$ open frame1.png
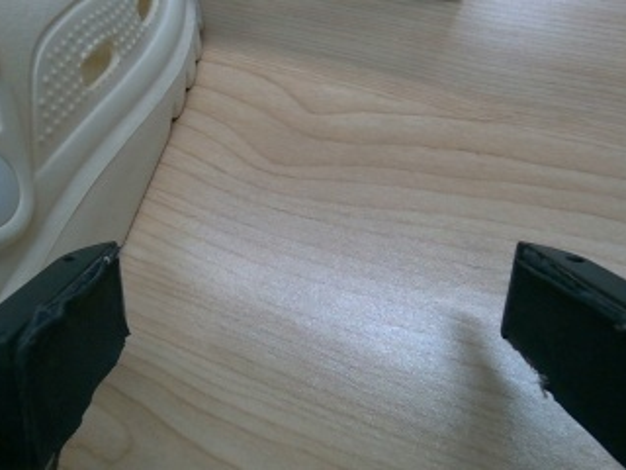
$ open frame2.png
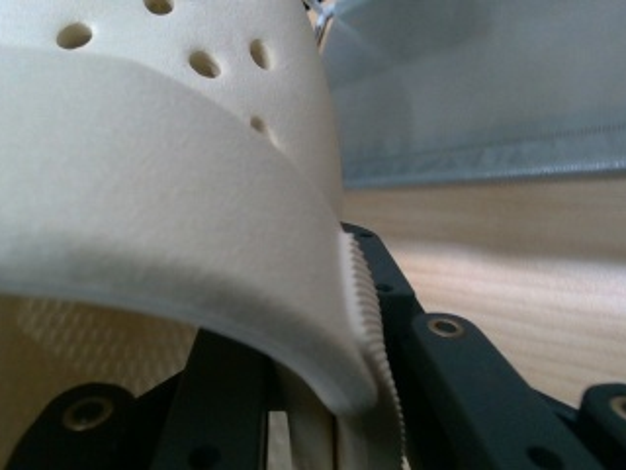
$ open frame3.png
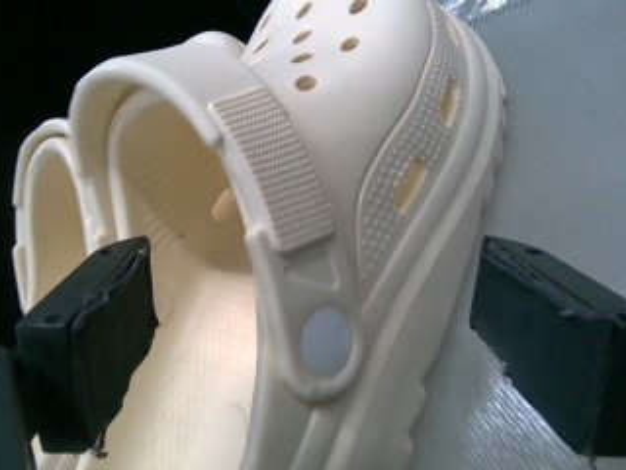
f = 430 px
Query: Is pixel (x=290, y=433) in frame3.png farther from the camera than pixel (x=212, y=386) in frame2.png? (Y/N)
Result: Y
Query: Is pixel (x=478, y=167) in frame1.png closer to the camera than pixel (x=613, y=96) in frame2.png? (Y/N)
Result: Y
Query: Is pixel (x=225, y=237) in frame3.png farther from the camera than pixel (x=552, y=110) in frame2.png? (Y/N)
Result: N
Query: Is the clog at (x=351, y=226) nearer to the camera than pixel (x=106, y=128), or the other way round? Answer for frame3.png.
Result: The clog at (x=351, y=226)
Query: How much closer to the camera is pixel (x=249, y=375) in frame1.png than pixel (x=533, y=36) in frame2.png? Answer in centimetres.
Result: 20.1 centimeters
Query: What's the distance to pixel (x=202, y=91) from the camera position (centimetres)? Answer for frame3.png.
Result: 10.1 centimeters
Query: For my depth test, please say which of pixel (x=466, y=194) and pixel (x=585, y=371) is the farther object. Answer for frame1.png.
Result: Pixel (x=466, y=194)
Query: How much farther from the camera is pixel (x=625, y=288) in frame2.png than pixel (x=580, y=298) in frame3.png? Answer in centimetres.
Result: 16.2 centimeters
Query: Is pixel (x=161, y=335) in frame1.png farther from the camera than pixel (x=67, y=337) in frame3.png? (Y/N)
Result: Y
